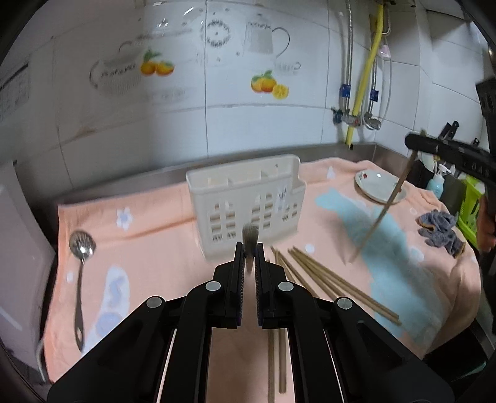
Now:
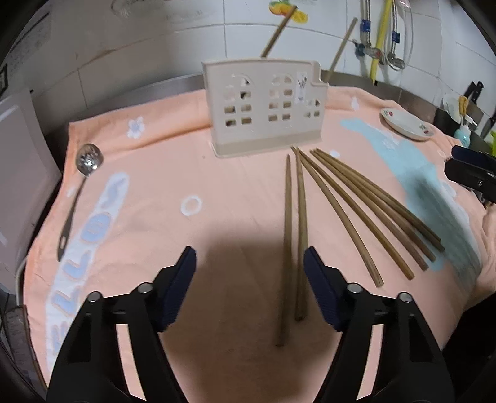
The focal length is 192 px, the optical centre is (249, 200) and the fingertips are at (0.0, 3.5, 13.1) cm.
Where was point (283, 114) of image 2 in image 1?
[264, 223]
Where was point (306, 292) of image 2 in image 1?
[286, 377]
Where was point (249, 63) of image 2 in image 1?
[233, 190]
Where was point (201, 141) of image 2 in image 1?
[188, 239]
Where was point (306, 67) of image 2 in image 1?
[286, 181]
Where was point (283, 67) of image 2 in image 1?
[264, 187]
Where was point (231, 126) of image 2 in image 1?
[217, 240]
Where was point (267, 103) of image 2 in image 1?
[249, 219]
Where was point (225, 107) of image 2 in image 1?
[212, 226]
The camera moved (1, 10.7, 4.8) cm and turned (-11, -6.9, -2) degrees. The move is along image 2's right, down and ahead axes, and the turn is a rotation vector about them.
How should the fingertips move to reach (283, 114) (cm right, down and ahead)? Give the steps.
In image 1: (264, 223)
Lens distortion: too large to triangulate
Depth by eye ≈ 25.8 cm
Right of the camera ≈ 5.0 cm
Down from the camera ≈ -12.7 cm
From the fingertips = (right, down, depth) - fingertips = (5.0, -12.7, 25.8) - (0.0, 3.5, 13.1) = (5.0, -16.2, 12.7) cm
Between the fingers? no
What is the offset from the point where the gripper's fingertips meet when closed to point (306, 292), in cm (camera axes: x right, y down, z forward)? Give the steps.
In image 1: (286, 377)
Lens distortion: too large to triangulate
Depth by eye ≈ 13.7 cm
Right of the camera ≈ 4.6 cm
Down from the camera ≈ 7.4 cm
From the fingertips = (right, down, depth) - fingertips = (4.6, 7.4, 13.7) - (0.0, 3.5, 13.1) = (4.6, 3.9, 0.6) cm
Between the fingers? no
